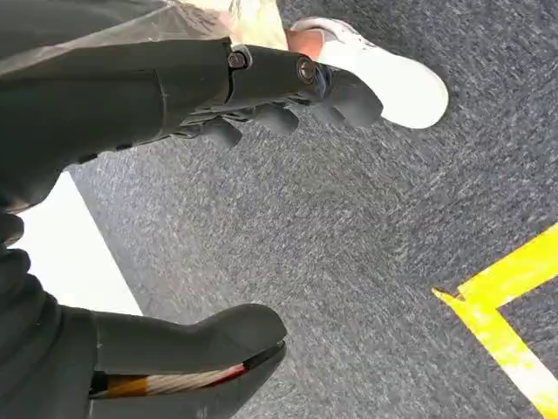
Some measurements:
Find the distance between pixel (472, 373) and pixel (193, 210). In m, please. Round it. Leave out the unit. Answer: 0.79
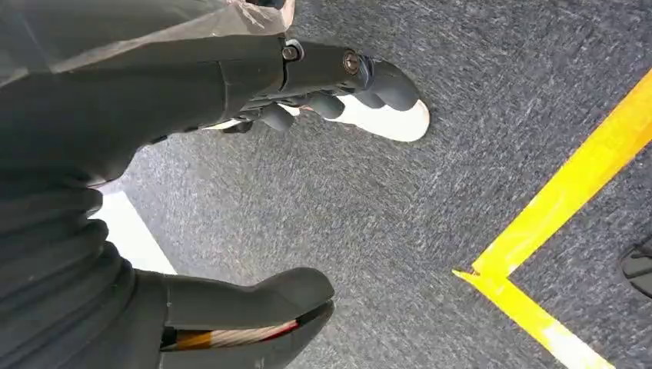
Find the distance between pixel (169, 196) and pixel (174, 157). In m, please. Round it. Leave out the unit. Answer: 0.20
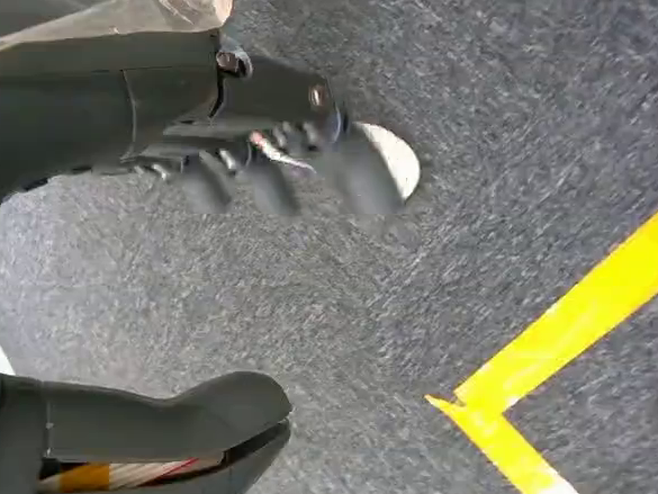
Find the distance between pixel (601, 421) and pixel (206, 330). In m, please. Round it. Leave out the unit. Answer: 0.67
